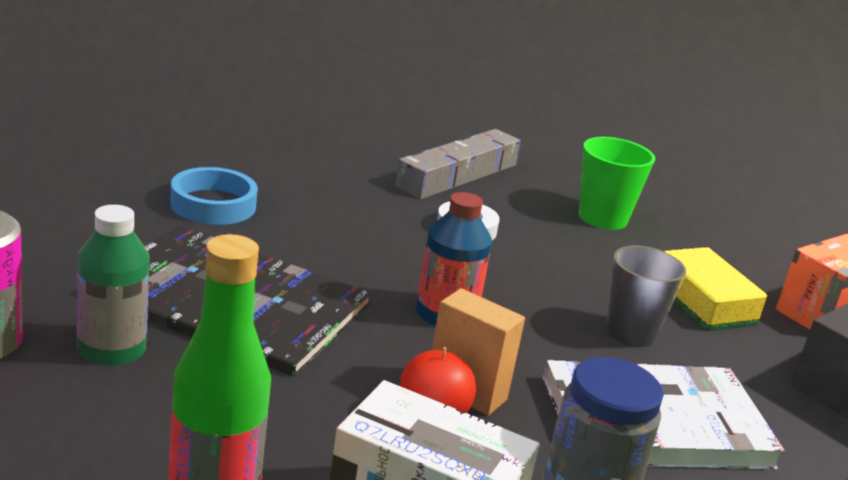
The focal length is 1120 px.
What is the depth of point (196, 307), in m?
1.003
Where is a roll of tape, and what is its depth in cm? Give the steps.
Location: (209, 207)
Edge pixels: (171, 193), (256, 198)
Apparent span = √((256 − 171)² + (198 − 193)²) = 85 px
Physical span ≈ 8.8 cm
Distance = focal length × physical span ÷ apparent span = 1120 × 8.8 ÷ 85 = 116.0 cm
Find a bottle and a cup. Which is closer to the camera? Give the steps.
Bottle: pixel (454, 255), depth ≈ 102.1 cm
Cup: pixel (612, 181), depth ≈ 126.8 cm
Depths: 102.1 < 126.8
Closer: bottle
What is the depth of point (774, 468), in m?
0.934
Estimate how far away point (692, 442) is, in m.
0.917
